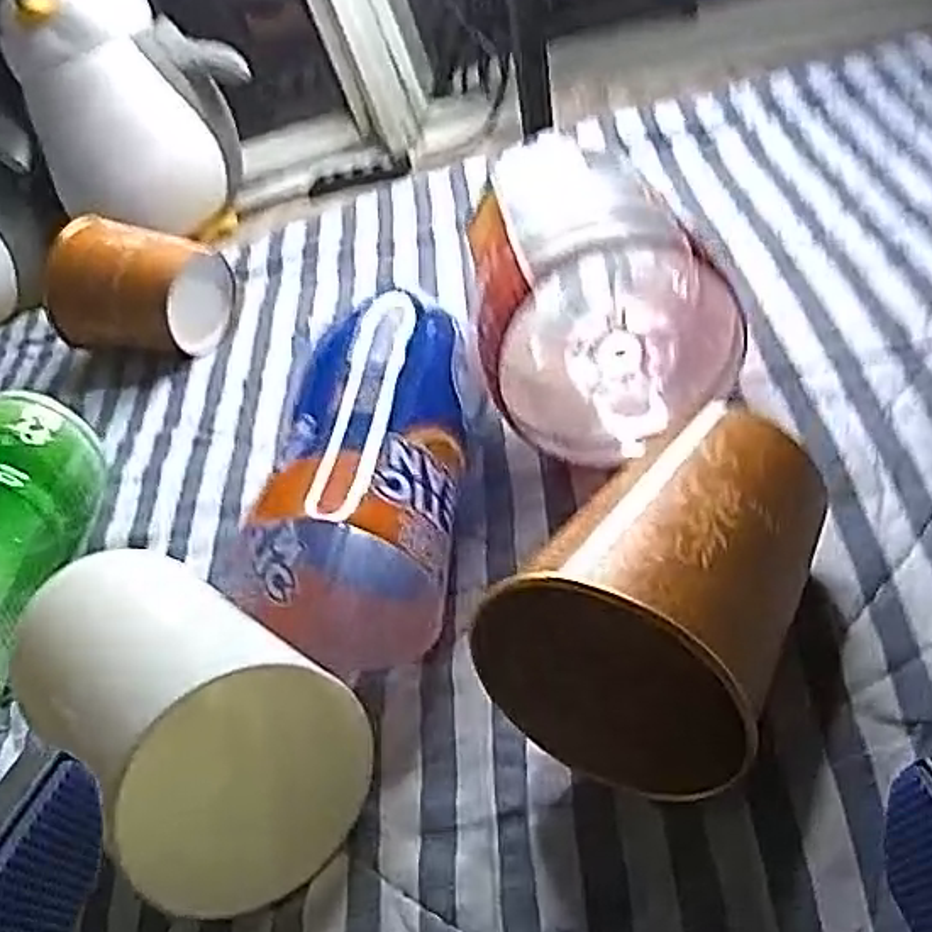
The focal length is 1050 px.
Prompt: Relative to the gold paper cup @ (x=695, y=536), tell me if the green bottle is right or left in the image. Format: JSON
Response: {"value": "left"}

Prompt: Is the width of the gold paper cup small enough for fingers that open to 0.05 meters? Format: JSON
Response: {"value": false}

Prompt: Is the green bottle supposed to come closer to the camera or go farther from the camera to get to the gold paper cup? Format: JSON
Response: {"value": "closer"}

